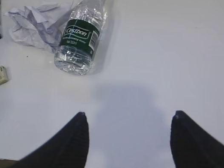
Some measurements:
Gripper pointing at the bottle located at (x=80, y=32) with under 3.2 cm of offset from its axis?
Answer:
No
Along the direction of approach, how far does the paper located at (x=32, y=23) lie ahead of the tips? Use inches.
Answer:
Roughly 9.8 in
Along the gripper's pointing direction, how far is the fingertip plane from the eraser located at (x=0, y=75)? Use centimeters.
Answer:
Roughly 26.1 cm
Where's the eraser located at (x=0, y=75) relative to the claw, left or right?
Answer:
Left
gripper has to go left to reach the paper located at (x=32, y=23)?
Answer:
Yes
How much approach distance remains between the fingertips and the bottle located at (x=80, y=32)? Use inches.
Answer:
Roughly 9.8 in
